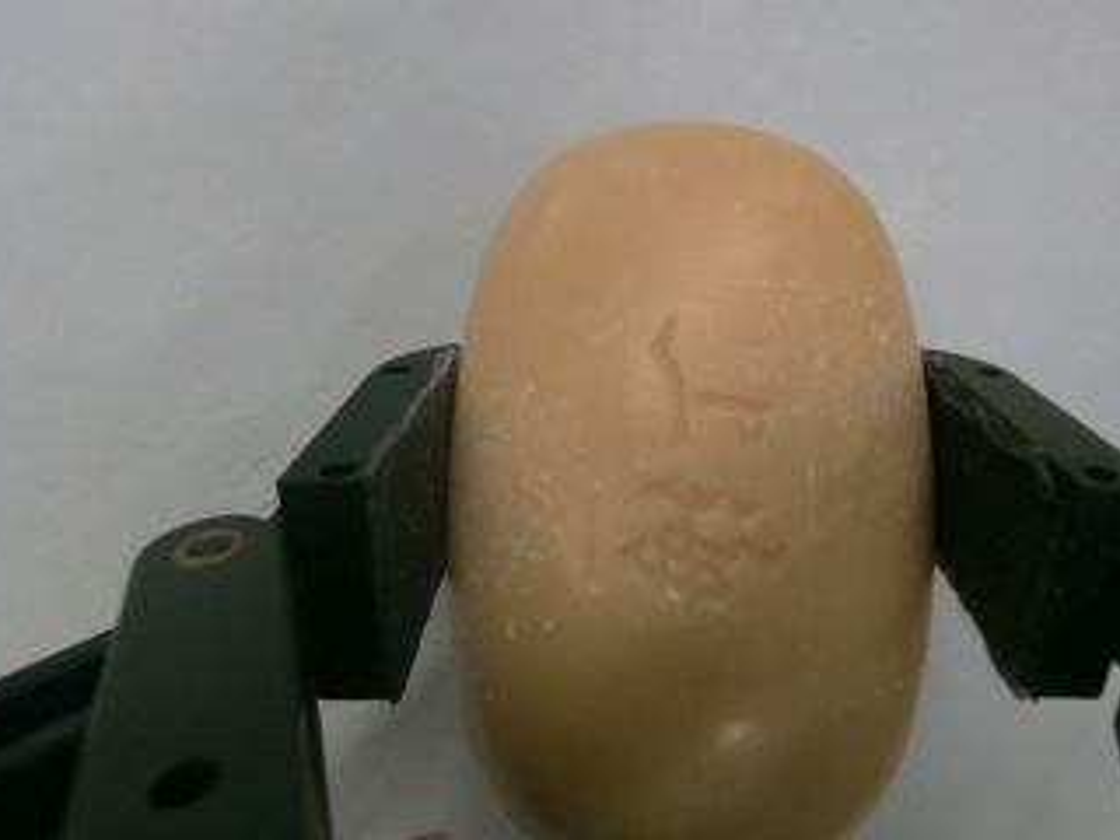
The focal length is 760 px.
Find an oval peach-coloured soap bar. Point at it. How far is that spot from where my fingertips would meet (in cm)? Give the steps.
Where the fingertips would meet: at (670, 387), depth: about 10.8 cm
Oval peach-coloured soap bar: at (691, 446), depth: about 7.9 cm
Ahead = object depth - fingertip depth = 7.9 - 10.8 = -2.9 cm
Right of the fingertips: about 0.1 cm
Down from the fingertips: about 0.7 cm
Distance = sqrt(ahead^2 + right^2 + down^2) = sqrt((-2.9)^2 + 0.1^2 + 0.7^2) = 3.0 cm
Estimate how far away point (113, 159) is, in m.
0.129
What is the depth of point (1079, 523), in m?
0.072
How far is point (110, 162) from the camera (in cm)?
12.9
